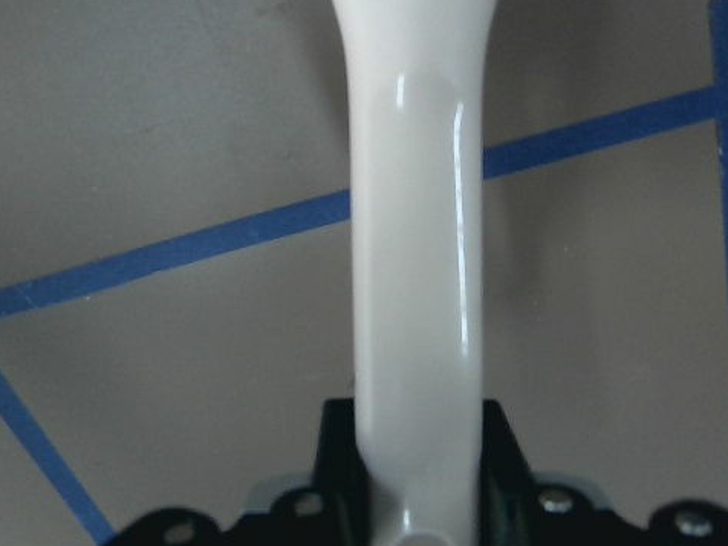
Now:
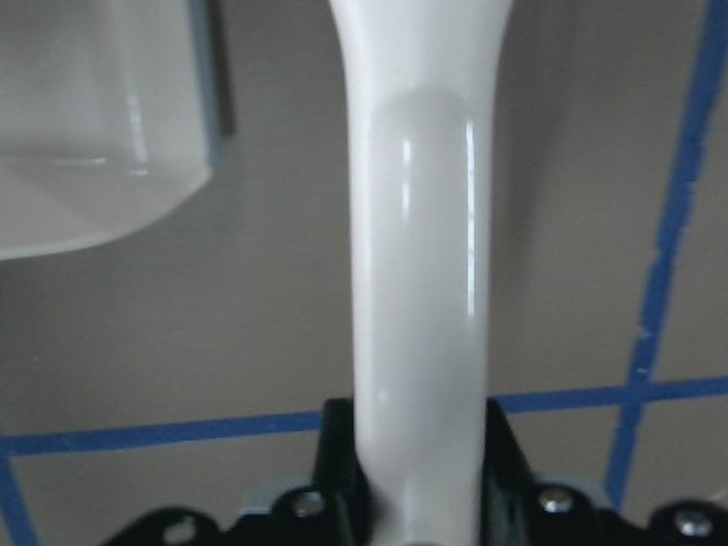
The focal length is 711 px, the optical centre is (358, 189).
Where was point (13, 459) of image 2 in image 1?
out of view
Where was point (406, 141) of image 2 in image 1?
moved
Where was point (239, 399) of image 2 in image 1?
[201, 200]
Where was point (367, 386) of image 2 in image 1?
moved
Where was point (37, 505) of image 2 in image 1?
[24, 385]
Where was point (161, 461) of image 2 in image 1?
[140, 303]
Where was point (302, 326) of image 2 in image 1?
[242, 74]
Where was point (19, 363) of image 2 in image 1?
out of view
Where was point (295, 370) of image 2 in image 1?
[257, 144]
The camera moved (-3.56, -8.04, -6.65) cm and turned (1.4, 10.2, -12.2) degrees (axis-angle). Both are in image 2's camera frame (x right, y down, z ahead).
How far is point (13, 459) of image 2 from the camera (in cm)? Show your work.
Same point in image 1: out of view, so can't triangulate
Depth ≈ 25.9 cm
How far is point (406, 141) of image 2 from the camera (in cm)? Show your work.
Same point in image 1: it moved, so can't triangulate
Depth ≈ 11.7 cm
